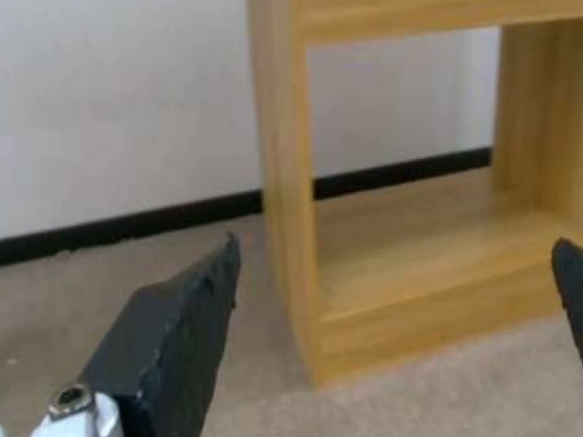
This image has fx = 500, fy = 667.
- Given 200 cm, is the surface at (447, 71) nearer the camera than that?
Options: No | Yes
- Yes
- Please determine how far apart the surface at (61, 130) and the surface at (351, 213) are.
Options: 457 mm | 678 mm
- 678 mm
